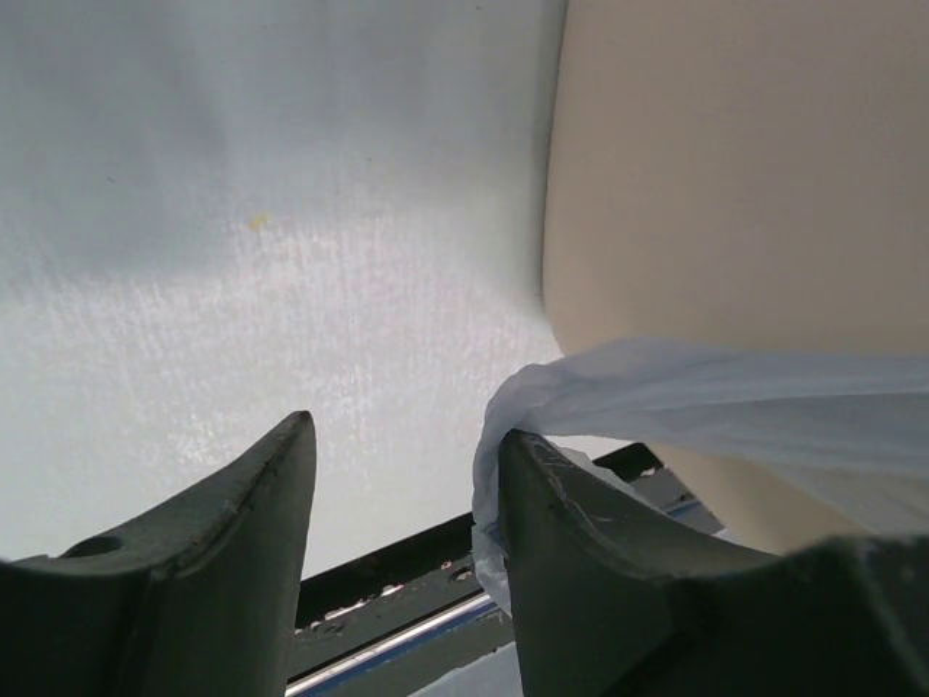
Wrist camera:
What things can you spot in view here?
I can see two dark gripper fingers, a thin translucent whitish material, a pale worn surface, a beige surface and a dark strip with metallic and blue edging.
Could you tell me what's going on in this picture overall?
The camera looks down past two dark gripper fingers toward a pale, slightly worn surface. A thin, translucent whitish strip of material is draped over the right finger and stretches off to the right. A plain beige surface fills the right side, and a dark strip with metallic and blue edging runs along the bottom.
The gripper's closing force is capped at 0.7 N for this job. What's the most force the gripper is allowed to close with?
The closing force is capped at 0.7 N.
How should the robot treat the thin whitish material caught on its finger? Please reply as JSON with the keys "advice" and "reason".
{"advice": "Move slowly and ease it free without yanking", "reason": "It looks thin and flimsy, so it could tear or snag"}
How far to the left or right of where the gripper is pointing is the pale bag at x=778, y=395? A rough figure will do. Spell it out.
three inches to the right
